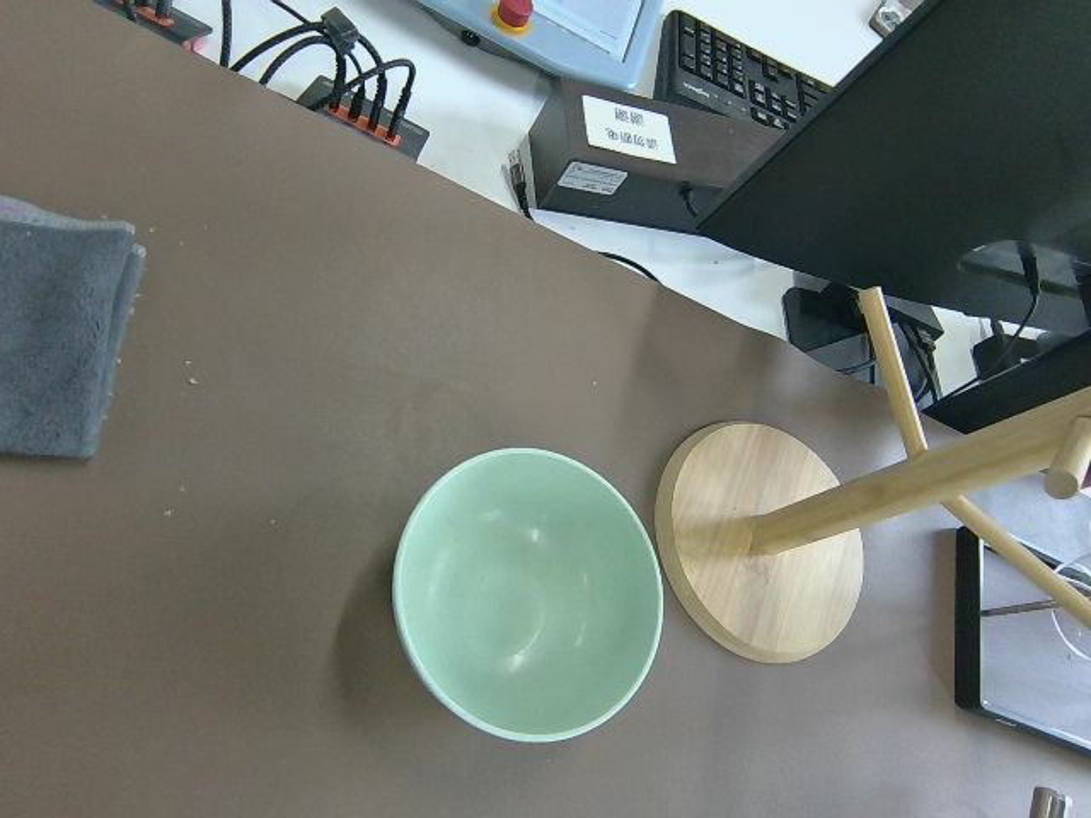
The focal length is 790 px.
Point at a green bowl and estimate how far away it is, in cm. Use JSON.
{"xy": [529, 588], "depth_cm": 40.9}
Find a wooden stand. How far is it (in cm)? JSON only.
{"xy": [756, 520], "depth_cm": 48.4}
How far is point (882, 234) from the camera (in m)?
0.52
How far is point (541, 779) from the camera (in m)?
0.39
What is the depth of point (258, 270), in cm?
42.8
